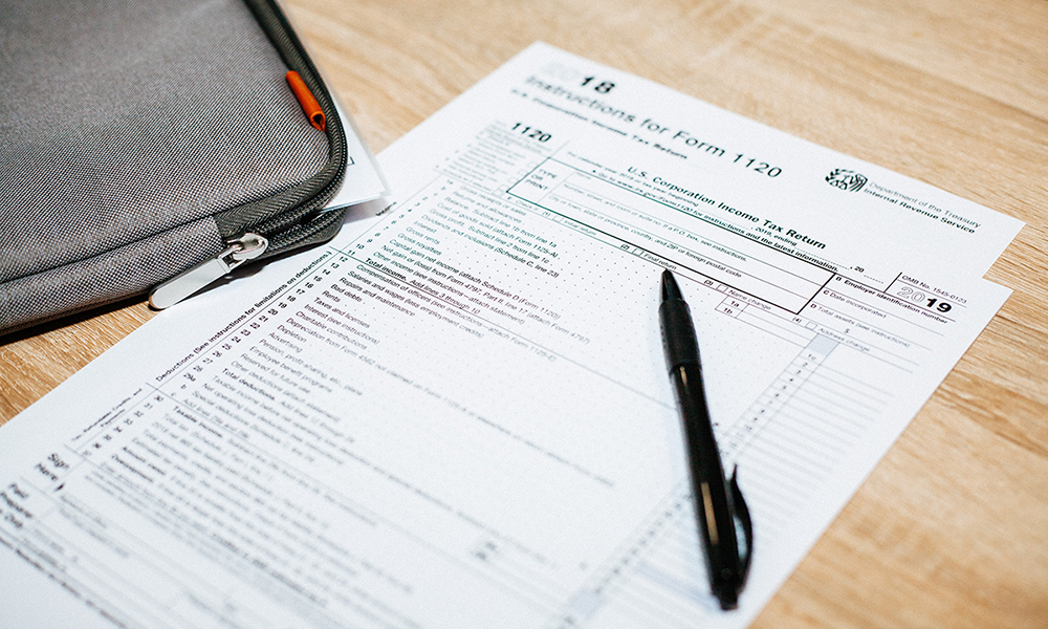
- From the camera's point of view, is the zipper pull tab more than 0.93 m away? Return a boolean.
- false
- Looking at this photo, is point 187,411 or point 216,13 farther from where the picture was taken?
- point 216,13
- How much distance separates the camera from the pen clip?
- 0.342 m
